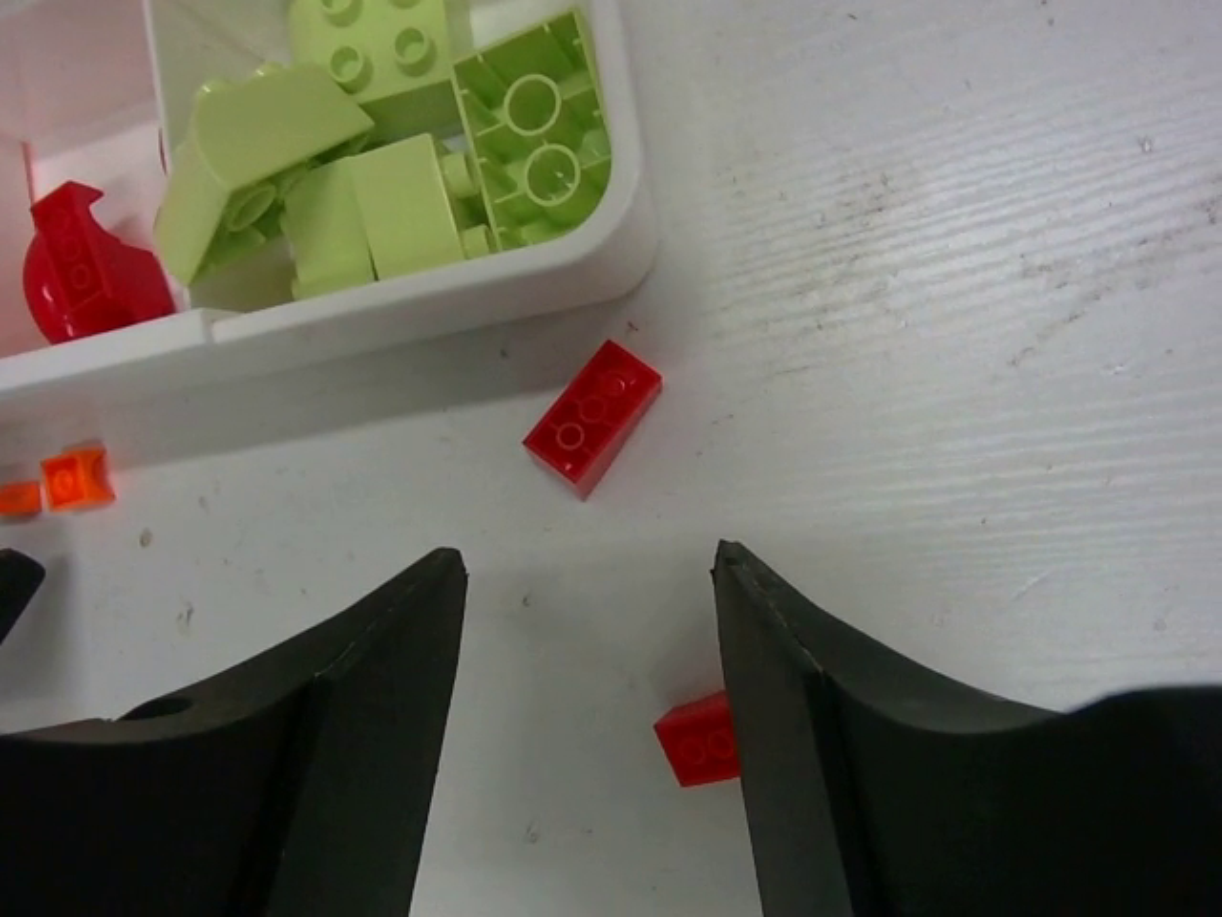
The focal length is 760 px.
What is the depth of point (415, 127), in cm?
18.3
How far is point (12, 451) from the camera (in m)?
0.24
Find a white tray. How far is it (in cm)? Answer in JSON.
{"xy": [90, 90], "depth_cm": 19.9}
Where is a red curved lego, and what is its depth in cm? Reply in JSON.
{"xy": [90, 285], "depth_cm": 19.3}
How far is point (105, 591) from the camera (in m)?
0.23
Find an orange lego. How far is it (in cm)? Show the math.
Pixel: (73, 476)
Endpoints: (47, 485), (105, 474)
Size in pixels = √((105 − 47)² + (485 − 474)²) = 59 px
Real size ≈ 1.8 cm
Distance from the camera = focal length × real size ÷ size in pixels = 760 × 1.8 ÷ 59 = 23.2 cm
